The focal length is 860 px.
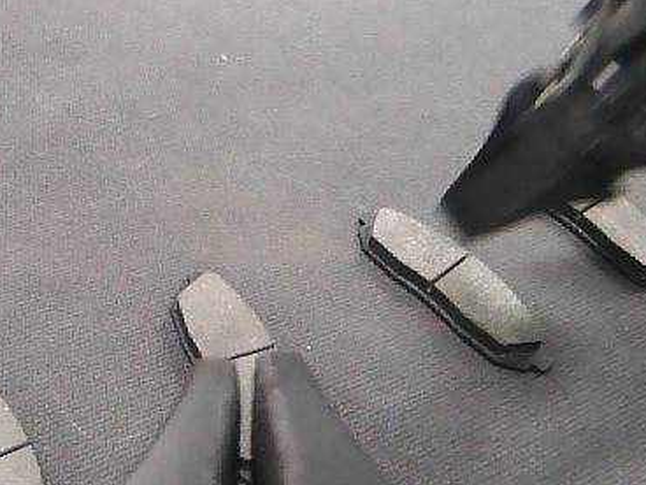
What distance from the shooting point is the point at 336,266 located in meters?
0.435

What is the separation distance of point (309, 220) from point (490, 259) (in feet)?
0.313

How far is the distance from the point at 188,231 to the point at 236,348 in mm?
84

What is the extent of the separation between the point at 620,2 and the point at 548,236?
17.4 cm

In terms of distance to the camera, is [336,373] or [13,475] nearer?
[13,475]

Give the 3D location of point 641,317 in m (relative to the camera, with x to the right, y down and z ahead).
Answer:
(0.157, 0.036, 0.451)

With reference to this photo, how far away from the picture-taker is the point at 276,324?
1.321 feet

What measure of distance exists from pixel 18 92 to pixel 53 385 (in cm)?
20.3

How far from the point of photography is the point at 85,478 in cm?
33.3

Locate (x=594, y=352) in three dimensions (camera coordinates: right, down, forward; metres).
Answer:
(0.128, 0.051, 0.429)

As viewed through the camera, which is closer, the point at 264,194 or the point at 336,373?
the point at 336,373

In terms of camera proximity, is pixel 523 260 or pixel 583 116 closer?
pixel 583 116

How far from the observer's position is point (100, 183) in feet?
1.454

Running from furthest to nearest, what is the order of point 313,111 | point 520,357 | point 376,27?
point 376,27 > point 313,111 > point 520,357

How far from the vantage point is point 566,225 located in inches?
19.16

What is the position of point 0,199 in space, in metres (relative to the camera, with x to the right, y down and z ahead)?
(-0.161, -0.021, 0.423)

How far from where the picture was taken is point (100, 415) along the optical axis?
35.3 centimetres

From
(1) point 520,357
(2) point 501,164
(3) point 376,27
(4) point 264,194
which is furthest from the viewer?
(3) point 376,27

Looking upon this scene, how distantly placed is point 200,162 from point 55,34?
146 millimetres

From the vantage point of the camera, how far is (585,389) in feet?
1.352

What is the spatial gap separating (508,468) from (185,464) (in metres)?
0.310

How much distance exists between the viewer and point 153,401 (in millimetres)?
362

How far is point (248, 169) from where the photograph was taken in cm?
47.2
